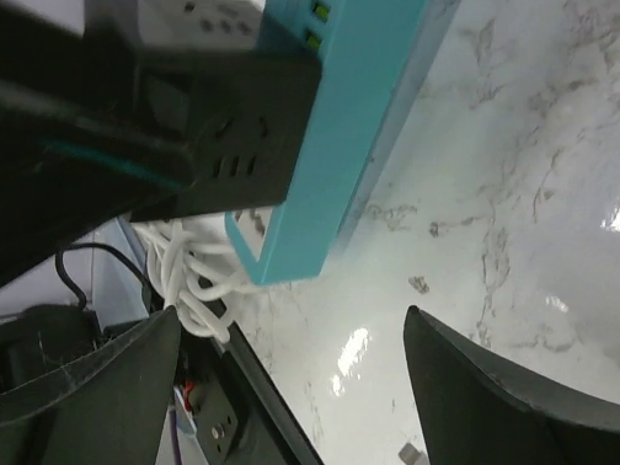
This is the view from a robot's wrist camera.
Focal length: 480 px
- Would it be false to say the teal power strip is to the left of the black cube socket from the camera's view?
(A) no
(B) yes
- B
- With left and right reversed by mistake, which of the teal power strip or the black cube socket would be picked as 'the one on the right'?
(A) the teal power strip
(B) the black cube socket
- B
